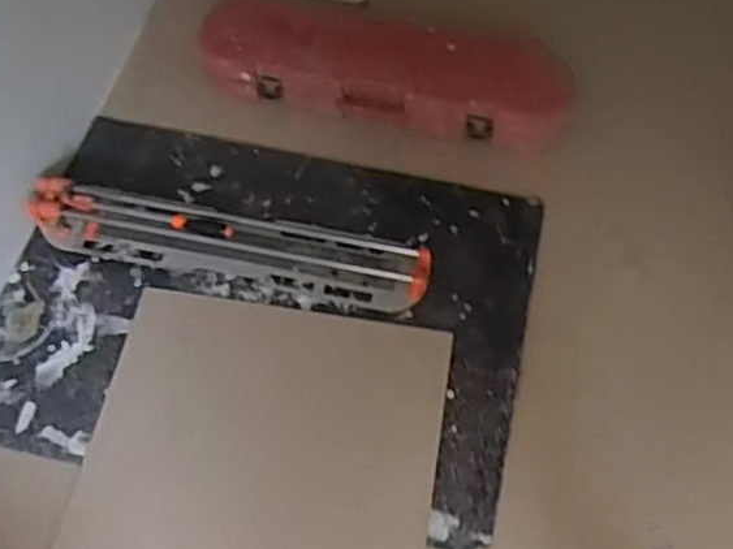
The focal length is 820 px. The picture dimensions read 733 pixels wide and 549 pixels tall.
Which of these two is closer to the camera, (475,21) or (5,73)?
(5,73)

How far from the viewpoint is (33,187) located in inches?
62.10

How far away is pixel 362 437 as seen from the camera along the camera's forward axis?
4.629ft

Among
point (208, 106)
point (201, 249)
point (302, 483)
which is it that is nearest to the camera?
point (302, 483)

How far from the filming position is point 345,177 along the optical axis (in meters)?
1.66

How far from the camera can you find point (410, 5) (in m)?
1.90

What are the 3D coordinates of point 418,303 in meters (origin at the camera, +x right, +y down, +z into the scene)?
(0.099, 0.055, 1.559)

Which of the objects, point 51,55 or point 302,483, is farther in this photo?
point 51,55

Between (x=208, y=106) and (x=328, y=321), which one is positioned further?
(x=208, y=106)

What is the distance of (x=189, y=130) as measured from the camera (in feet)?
5.75

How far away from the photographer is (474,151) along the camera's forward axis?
168.3 cm

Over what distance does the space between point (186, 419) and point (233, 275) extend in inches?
11.66

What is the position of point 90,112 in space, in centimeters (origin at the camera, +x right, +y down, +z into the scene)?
(-58.3, -34.3, 175.0)

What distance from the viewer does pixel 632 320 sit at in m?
1.68

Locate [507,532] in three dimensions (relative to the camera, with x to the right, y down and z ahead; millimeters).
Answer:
(232, 425, 1365)

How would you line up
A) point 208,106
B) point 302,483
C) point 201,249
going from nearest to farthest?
point 302,483 < point 201,249 < point 208,106

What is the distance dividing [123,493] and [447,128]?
0.92 m

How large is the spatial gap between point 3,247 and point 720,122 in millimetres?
1468

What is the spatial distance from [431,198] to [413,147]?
0.12 metres

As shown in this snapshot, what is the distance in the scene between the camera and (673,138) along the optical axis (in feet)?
5.65

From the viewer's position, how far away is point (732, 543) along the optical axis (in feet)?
5.10

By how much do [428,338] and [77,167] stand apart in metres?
0.82

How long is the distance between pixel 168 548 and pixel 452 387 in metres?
0.54
